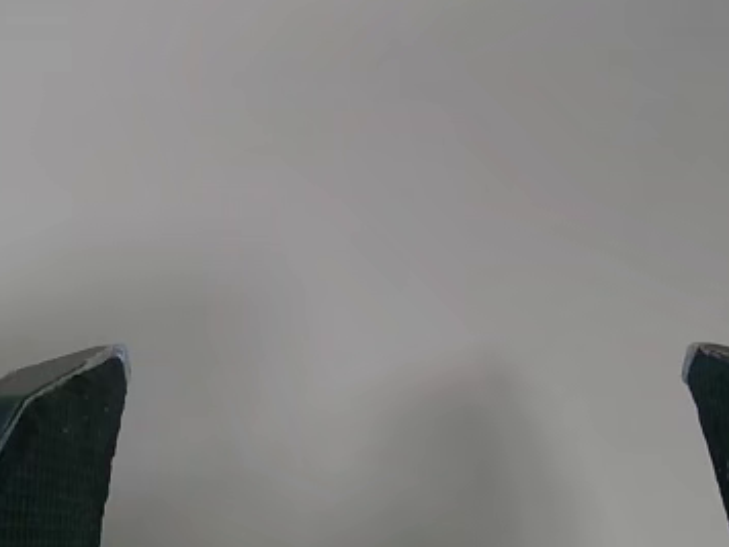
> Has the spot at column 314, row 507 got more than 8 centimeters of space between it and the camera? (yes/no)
yes
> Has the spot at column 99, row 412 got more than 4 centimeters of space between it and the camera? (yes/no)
yes
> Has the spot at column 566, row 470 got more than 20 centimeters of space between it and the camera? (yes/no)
no
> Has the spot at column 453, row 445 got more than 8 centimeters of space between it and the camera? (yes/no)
yes
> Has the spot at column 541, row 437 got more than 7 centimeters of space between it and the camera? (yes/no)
yes
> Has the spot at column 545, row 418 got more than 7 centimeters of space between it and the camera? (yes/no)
yes
